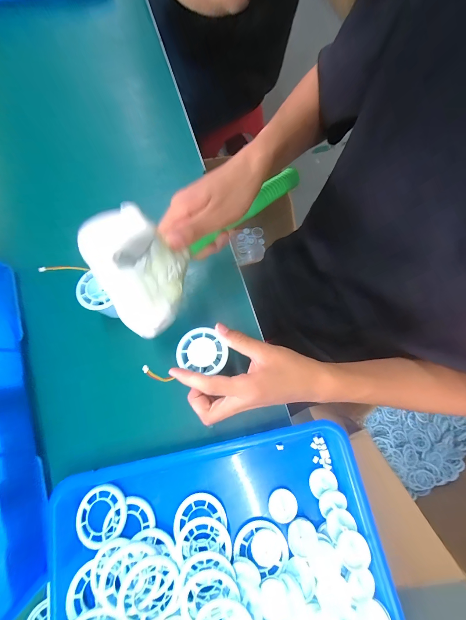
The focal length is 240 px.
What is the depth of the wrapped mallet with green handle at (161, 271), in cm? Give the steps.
Opposite edges: (289, 167), (138, 335)
True size ≈ 26.9 cm
Apparent size = sqrt((289 - 138)^2 + (335 - 167)^2) = 226 px
Distance = focal length * true size / apparent size = 240 * 26.9 / 226 = 28.6 cm
